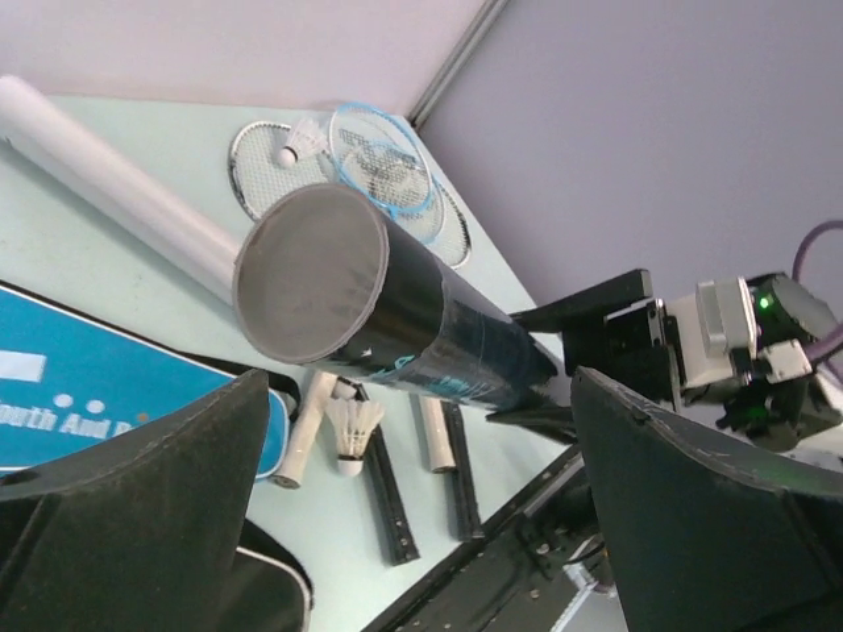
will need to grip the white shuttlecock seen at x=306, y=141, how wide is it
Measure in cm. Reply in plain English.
A grasp on the white shuttlecock seen at x=306, y=141 requires a jaw opening of about 4.4 centimetres.
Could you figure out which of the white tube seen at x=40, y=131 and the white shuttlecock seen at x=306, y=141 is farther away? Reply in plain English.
Between the white tube seen at x=40, y=131 and the white shuttlecock seen at x=306, y=141, the more distant from the lens is the white shuttlecock.
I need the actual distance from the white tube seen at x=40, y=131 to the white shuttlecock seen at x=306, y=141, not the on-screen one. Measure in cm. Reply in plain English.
Measured point to point, the white tube seen at x=40, y=131 and the white shuttlecock seen at x=306, y=141 are 33.3 centimetres apart.
